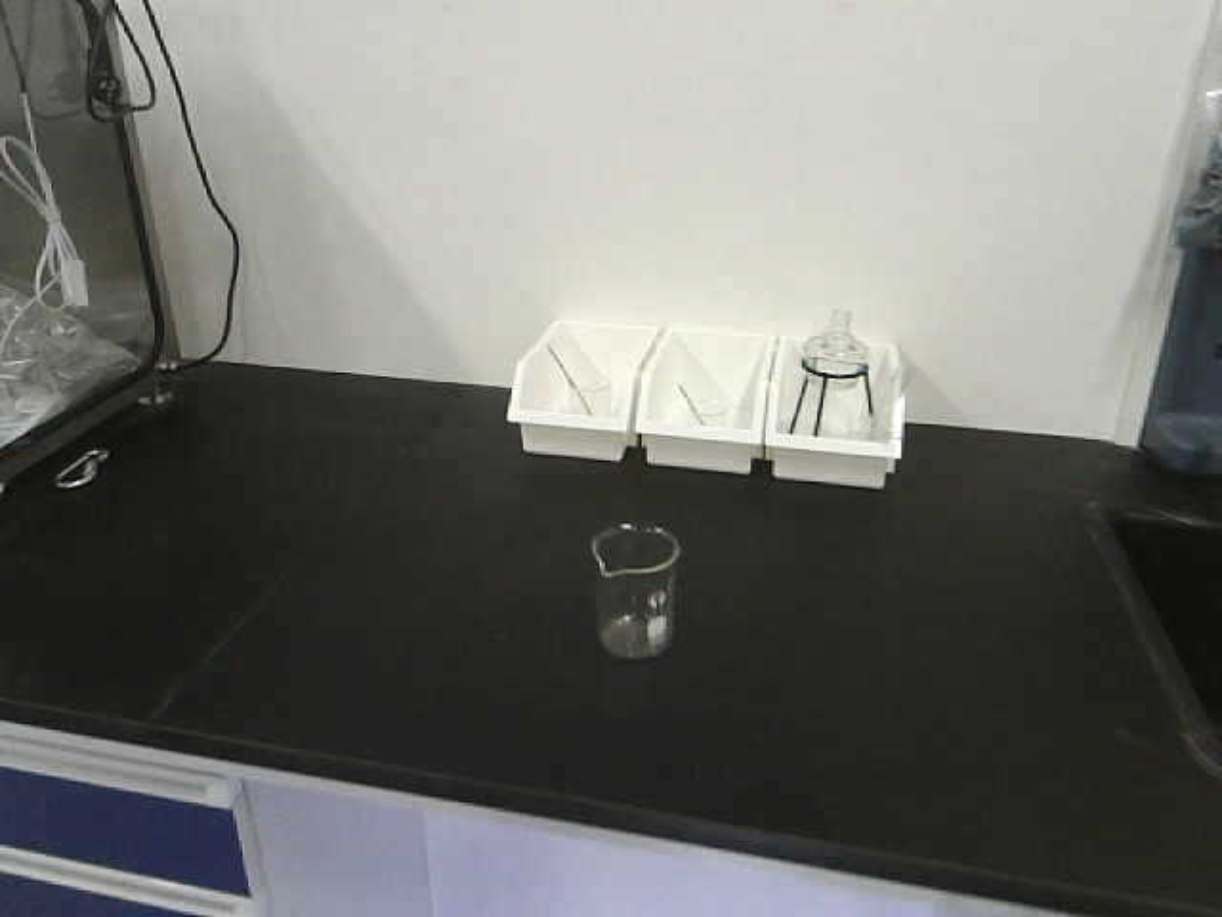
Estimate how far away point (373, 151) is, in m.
1.320
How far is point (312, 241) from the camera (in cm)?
139.8
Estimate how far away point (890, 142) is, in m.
1.164
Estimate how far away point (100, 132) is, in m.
1.330
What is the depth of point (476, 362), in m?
1.403
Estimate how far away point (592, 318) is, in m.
1.340
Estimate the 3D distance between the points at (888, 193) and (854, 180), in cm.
4.7
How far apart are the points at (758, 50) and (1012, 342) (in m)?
0.496
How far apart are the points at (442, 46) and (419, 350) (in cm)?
42.4
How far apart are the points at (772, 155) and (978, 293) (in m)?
0.321
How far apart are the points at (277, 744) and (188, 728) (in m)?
0.082
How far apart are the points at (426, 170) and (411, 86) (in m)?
0.110
